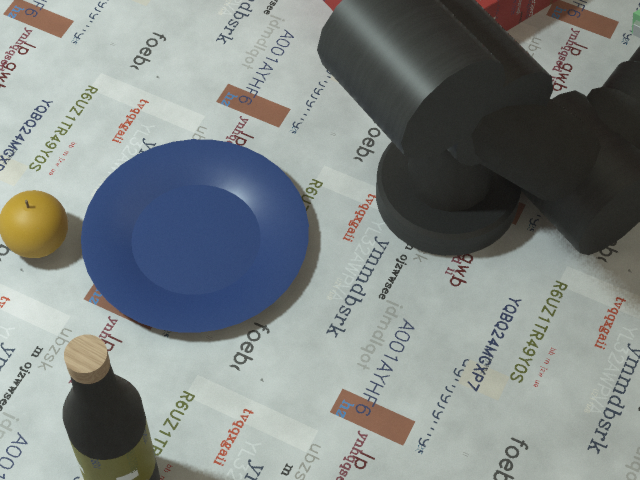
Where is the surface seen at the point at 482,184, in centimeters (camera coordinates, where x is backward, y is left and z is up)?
(-128.0, -14.3, 4.9)

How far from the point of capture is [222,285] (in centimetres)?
129.5

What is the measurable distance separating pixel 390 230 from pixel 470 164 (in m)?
0.158

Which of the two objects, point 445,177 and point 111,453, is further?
point 445,177

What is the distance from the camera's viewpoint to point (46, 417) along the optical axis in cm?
123.2

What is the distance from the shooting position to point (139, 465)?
1.124 meters

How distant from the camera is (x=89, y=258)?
1.297 meters

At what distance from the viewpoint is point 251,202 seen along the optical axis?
4.394 feet

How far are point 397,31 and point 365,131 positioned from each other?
310 millimetres

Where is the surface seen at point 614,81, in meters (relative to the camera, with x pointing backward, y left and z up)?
(-1.312, -0.266, 0.143)

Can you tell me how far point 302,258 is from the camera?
1.297m

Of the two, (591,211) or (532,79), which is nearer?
(532,79)

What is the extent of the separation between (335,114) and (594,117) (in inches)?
10.10

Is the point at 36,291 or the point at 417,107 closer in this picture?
the point at 417,107

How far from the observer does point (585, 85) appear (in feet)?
4.650

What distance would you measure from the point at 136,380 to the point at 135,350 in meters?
0.029

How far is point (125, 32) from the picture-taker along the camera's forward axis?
1452 mm

